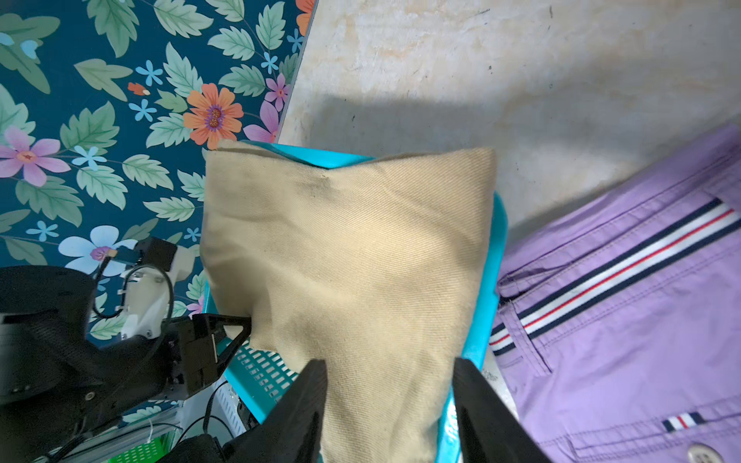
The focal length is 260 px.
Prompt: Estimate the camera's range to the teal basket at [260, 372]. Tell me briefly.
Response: Somewhere near 29.4 centimeters.

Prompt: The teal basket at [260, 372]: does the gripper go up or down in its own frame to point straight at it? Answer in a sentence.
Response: It's down.

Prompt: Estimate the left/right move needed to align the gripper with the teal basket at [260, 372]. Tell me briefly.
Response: Just about 13.4 centimeters to the left.

